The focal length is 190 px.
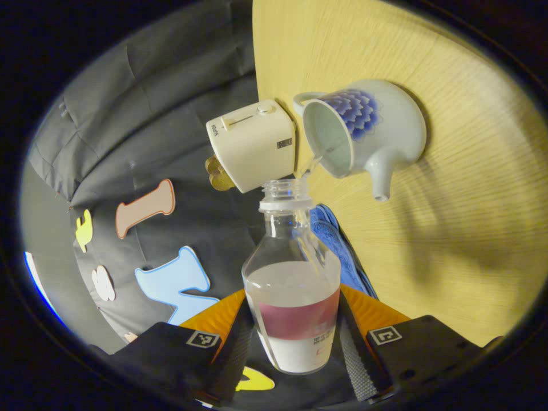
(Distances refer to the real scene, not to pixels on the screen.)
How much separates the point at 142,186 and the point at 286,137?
0.588m

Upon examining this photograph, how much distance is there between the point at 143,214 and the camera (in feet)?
1.781

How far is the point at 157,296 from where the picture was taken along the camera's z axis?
1.546ft

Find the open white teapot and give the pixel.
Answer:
[374, 133]

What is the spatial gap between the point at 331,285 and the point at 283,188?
0.234 ft

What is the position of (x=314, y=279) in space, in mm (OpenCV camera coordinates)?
(22, 46, 91)

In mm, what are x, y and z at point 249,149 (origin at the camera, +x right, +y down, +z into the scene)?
(-46, -118, 322)

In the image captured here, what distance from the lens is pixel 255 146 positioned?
0.322m

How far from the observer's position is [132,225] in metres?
0.535

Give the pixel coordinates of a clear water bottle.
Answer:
(294, 286)

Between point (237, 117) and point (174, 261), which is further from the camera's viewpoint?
point (174, 261)

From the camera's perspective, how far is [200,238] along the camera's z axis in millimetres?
496

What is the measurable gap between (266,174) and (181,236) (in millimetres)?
333

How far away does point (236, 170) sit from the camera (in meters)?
0.363

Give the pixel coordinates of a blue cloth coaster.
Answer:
(334, 240)

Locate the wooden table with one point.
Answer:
(465, 229)

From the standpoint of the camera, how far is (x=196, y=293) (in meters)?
0.470

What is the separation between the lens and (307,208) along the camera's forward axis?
0.104m

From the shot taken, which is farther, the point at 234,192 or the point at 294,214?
the point at 234,192

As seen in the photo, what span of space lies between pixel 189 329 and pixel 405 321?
11.8 centimetres

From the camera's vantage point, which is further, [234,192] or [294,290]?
[234,192]
